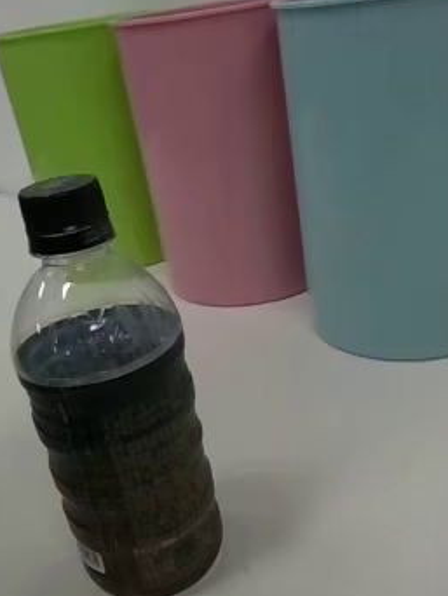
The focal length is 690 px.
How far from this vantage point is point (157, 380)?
0.869ft

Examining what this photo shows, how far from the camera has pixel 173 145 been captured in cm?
54.2

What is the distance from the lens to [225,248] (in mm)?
563

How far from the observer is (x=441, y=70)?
38.5cm

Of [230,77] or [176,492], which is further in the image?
[230,77]

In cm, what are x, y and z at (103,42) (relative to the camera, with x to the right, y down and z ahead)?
(-10.0, -20.9, 60.8)

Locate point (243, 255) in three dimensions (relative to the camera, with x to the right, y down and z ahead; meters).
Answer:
(0.016, -0.033, 0.564)

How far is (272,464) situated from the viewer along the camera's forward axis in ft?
1.247

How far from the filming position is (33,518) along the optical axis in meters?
0.364

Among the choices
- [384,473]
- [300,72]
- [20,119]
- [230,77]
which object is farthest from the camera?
[20,119]

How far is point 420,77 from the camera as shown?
1.271 ft

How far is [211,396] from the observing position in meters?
0.456

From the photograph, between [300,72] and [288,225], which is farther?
[288,225]

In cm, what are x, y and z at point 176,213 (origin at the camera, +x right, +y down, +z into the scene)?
(-3.8, -6.6, 57.2)

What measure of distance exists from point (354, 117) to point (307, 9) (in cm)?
6.2

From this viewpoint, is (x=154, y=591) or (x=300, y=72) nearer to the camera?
(x=154, y=591)

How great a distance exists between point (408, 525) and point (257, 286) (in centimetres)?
28.7

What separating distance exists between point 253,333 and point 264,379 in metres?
0.070

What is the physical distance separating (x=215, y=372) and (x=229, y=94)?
198mm

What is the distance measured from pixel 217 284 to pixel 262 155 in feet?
0.363

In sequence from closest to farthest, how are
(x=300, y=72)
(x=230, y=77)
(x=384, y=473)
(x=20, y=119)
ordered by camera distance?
(x=384, y=473)
(x=300, y=72)
(x=230, y=77)
(x=20, y=119)

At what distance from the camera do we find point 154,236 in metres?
0.688
